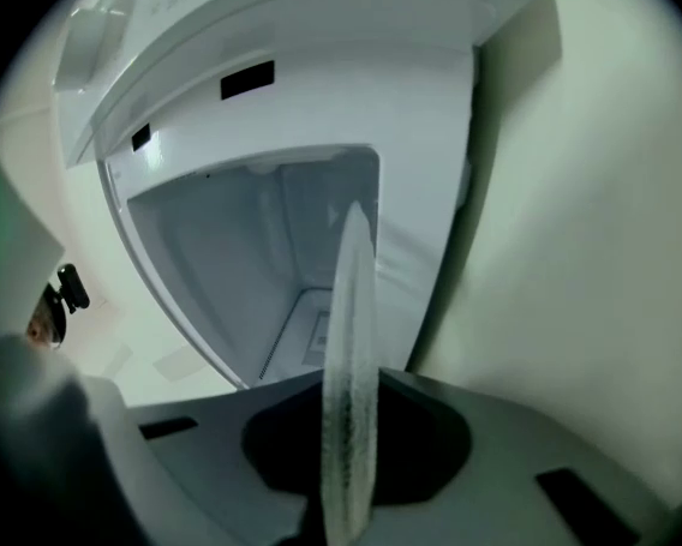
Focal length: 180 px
Taking 5.2 in as the threshold, is the point at (252,154) beyond it from the camera?
[A] Yes [B] No
[B]

Taking 8.1 in as the threshold, is the point at (325,198) beyond it from the camera?
[A] No [B] Yes
[B]

Taking 3.2 in as the threshold, is the point at (197,256) beyond it from the camera?
[A] No [B] Yes
[B]

Taking 30 in as the threshold, is the point at (321,232) beyond it from the camera?
[A] Yes [B] No
[B]

